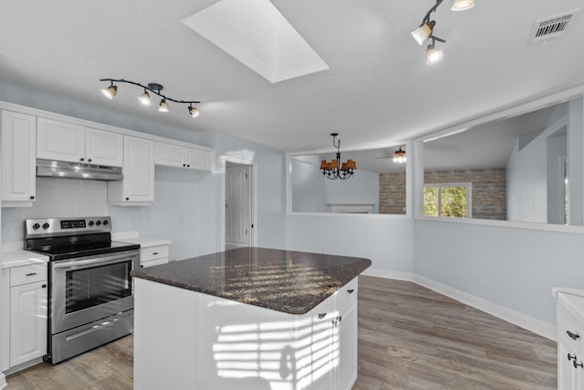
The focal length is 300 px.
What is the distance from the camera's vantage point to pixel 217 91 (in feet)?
9.25

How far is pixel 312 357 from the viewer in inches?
58.9

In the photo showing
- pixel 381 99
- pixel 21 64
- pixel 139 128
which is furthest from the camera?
pixel 139 128

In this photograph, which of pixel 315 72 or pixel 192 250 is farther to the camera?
pixel 192 250

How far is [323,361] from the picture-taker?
5.22 feet

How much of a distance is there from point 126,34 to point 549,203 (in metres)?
4.02

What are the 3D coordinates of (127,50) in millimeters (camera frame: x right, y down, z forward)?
(-1142, -1000, 2063)

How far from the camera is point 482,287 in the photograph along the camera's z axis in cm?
372

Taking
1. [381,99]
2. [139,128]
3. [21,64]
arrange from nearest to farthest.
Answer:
[21,64]
[381,99]
[139,128]

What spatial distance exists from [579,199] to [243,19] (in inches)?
129

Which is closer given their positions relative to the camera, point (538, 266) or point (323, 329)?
point (323, 329)

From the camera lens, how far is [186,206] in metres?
4.35

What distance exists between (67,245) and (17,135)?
43.9 inches

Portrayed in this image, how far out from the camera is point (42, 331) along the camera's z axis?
7.83 feet

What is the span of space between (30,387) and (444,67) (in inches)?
154

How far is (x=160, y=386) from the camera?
1781mm

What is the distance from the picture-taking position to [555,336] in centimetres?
290

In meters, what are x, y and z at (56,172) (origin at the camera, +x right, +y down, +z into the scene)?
(-2.14, -0.21, 2.68)

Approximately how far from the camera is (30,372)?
2.30 m

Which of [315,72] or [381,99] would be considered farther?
[381,99]

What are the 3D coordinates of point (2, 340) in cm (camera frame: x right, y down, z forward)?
(-213, 107, 215)

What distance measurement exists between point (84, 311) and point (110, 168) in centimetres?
143

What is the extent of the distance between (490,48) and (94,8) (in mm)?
2463
